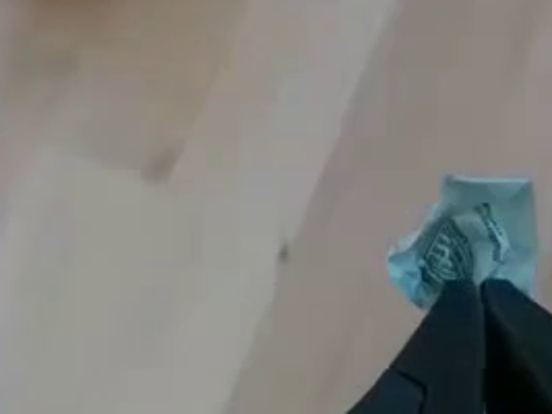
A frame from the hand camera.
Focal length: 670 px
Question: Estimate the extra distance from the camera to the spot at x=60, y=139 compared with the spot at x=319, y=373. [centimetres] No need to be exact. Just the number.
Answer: 3

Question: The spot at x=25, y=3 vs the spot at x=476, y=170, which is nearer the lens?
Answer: spot at x=476, y=170

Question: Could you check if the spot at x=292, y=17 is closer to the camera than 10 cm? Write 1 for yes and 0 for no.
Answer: 0

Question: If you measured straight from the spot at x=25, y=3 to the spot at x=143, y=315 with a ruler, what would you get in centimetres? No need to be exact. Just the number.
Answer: 11

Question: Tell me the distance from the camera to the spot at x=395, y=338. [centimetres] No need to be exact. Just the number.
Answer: 19

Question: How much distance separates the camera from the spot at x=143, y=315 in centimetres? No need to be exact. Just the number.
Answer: 22

